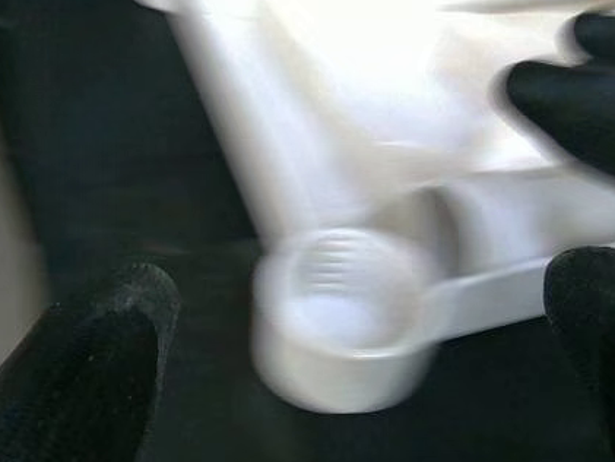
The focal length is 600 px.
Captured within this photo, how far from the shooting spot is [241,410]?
0.600 feet

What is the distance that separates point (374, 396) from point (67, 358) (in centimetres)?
12.5

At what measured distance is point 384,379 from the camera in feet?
0.575

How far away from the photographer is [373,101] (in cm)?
30.3

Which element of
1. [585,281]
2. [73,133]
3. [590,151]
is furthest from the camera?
[73,133]

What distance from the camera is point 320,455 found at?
0.585 feet

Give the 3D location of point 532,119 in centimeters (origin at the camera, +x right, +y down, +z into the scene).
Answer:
(6.3, -3.1, 16.3)

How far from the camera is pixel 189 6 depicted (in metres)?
0.335

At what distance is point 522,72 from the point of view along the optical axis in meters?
0.167

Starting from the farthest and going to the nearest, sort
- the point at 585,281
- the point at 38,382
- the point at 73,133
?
the point at 73,133 > the point at 585,281 > the point at 38,382

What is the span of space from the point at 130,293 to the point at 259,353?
0.379 feet

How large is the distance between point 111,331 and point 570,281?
68mm

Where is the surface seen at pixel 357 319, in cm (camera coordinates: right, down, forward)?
(1.5, 2.5, 17.3)

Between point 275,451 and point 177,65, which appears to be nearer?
point 275,451

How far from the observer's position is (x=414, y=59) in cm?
34.1

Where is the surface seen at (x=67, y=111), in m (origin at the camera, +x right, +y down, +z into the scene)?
(-0.111, -0.055, 0.279)

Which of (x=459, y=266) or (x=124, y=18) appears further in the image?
(x=124, y=18)

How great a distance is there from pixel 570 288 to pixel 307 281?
0.324 ft

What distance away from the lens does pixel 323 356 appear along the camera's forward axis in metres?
0.165

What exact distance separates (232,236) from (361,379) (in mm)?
83

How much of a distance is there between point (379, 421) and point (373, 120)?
0.152 meters

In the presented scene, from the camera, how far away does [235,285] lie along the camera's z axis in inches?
8.39

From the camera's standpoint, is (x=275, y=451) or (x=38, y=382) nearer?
(x=38, y=382)
